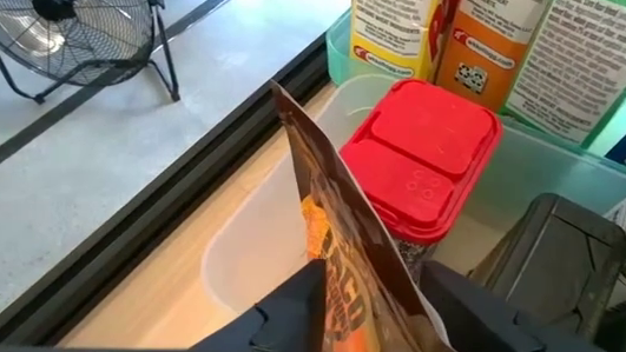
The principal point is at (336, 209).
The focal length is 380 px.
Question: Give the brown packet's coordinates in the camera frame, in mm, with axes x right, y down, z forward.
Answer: (11, 32, 91)

